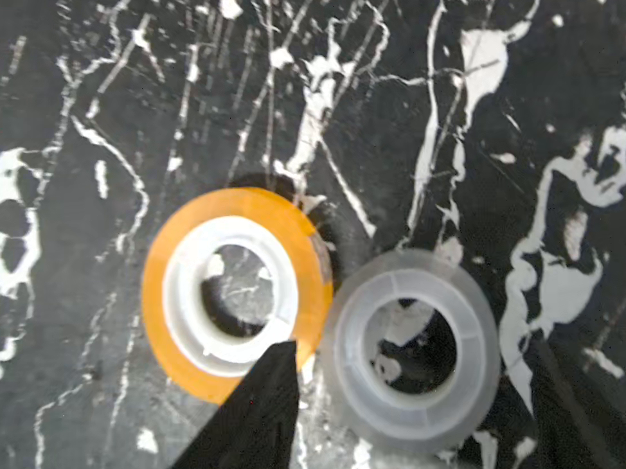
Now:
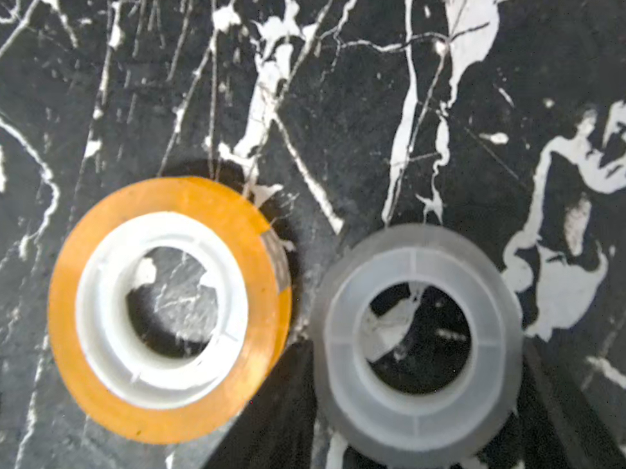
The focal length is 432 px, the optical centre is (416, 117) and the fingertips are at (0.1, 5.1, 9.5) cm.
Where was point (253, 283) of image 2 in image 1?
[303, 276]
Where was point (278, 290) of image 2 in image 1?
[322, 283]
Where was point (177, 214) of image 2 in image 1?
[241, 218]
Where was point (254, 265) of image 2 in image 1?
[303, 262]
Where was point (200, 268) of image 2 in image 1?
[259, 263]
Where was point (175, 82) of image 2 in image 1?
[240, 110]
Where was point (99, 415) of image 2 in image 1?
[180, 380]
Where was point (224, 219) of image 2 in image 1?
[279, 223]
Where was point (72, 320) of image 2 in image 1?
[160, 303]
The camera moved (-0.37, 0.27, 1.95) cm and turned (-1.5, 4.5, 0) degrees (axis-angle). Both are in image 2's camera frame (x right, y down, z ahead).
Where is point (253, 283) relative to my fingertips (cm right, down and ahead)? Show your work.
Same point in image 1: (303, 276)
Lens distortion: small, but non-square pixels can throw off triangulation
Estimated depth ~ 9.6 cm
Right of the camera ~ -3.6 cm
Down from the camera ~ 3.4 cm
From the fingertips = (right, down, depth) - fingertips = (-3.6, 3.4, 9.6) - (0.1, 5.1, 9.5) = (-3.7, -1.7, 0.1) cm
Would closing now pinch that exact spot? maybe
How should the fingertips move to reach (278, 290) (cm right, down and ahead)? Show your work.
Same point in image 1: (322, 283)
Lens distortion: small, but non-square pixels can throw off triangulation
Estimated depth ~ 9.7 cm
Right of the camera ~ -3.1 cm
Down from the camera ~ 3.6 cm
From the fingertips = (right, down, depth) - fingertips = (-3.1, 3.6, 9.7) - (0.1, 5.1, 9.5) = (-3.2, -1.5, 0.2) cm
Would closing now pinch that exact spot? maybe
